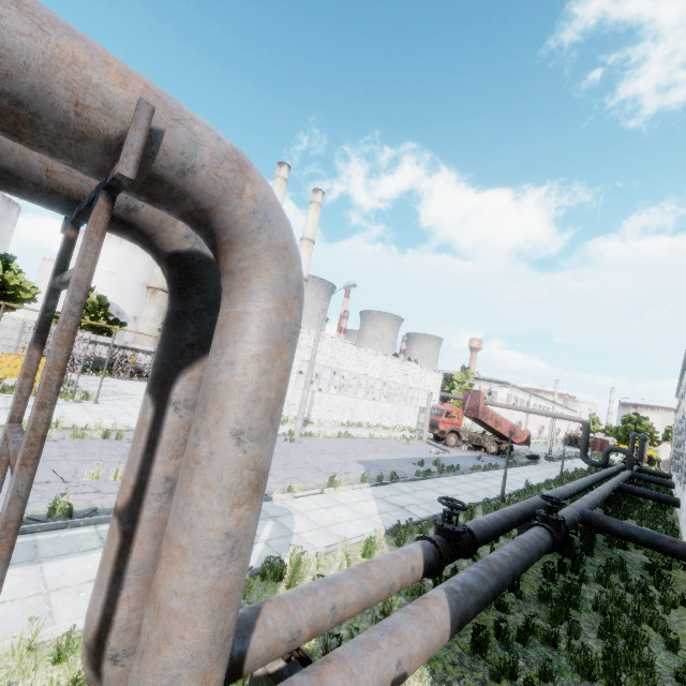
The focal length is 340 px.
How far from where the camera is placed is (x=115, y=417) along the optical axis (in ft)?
57.2

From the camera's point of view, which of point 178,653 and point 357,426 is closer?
point 178,653

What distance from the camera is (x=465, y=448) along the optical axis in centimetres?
3284

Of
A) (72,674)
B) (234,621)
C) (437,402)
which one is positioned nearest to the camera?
(234,621)

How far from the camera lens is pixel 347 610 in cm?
466

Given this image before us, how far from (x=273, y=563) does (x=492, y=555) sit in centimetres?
437

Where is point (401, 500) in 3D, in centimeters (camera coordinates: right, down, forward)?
(227, 609, 1330)

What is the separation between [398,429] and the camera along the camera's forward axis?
123 ft

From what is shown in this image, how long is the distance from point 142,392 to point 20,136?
30.4m

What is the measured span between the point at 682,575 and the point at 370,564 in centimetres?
1313

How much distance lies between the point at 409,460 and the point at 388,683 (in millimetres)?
19214

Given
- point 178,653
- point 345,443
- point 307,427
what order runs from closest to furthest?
1. point 178,653
2. point 345,443
3. point 307,427

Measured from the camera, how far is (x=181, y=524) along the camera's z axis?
211 cm

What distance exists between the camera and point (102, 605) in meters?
2.70

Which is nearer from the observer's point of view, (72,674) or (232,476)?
(232,476)

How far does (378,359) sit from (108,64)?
35537mm

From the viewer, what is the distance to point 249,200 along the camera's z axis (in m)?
2.08

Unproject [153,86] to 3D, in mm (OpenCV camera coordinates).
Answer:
(-959, -1302, 1739)

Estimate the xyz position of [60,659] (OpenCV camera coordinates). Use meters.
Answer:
(-3.45, 3.87, 4.19)

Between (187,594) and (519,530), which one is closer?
(187,594)

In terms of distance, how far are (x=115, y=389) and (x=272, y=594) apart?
85.3 ft

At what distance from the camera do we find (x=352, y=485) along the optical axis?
46.2ft

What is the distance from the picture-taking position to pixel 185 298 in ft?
9.68
